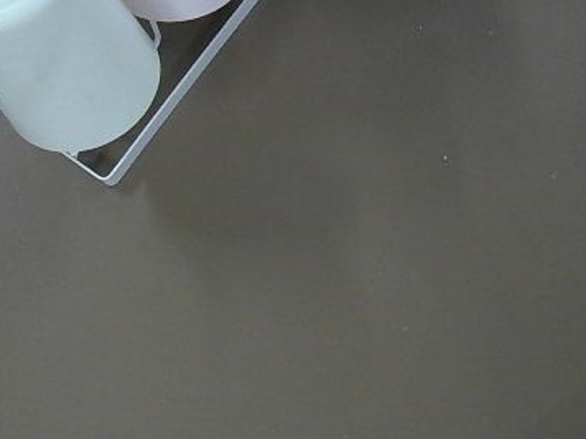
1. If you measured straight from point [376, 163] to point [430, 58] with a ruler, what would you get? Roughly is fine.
approx. 0.07 meters
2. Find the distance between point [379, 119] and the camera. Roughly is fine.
approx. 0.44 meters
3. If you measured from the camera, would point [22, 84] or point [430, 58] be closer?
point [22, 84]
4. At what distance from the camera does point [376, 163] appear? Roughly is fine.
approx. 0.43 meters
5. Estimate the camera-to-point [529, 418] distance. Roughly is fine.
approx. 0.40 meters
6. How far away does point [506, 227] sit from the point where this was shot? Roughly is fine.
approx. 0.42 meters
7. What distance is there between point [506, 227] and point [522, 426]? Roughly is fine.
approx. 0.11 meters
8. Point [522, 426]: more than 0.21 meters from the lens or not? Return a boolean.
true
